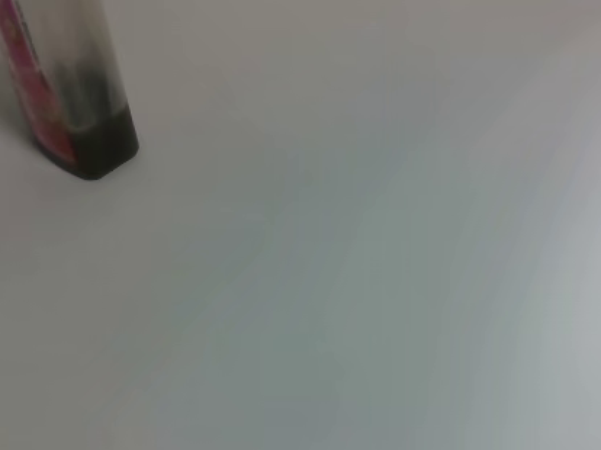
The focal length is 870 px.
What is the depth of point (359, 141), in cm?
48.8
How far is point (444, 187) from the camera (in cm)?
46.6
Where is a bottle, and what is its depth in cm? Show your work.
Location: (52, 64)
Endpoints: (12, 78), (111, 45)
Apparent span = sqrt((111 - 12)^2 + (78 - 45)^2) = 104 px
Physical span: about 5.4 cm
Distance = focal length * physical span / apparent span = 870 * 5.4 / 104 = 45.2 cm
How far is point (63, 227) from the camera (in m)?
0.44
